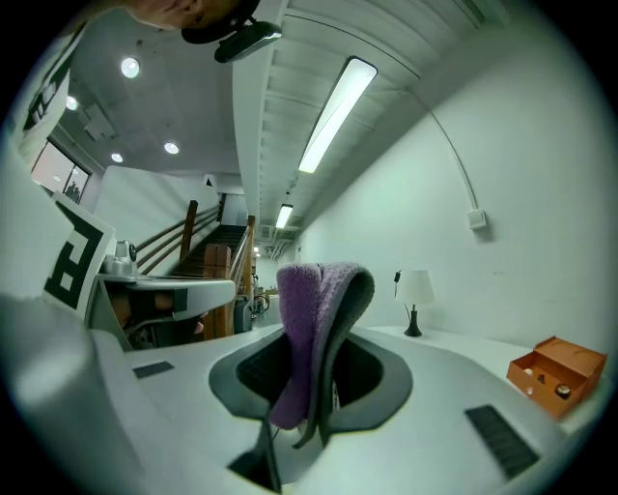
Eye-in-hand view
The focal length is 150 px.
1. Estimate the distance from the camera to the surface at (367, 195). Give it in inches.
43.7 inches.
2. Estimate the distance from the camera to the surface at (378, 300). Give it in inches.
39.2 inches.
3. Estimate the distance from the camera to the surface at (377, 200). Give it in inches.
39.8 inches.
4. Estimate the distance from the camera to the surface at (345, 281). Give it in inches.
3.1 inches.
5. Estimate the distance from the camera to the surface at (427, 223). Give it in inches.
25.2 inches.
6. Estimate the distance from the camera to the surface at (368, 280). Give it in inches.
3.3 inches.
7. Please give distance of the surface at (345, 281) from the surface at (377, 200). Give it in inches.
44.0 inches.
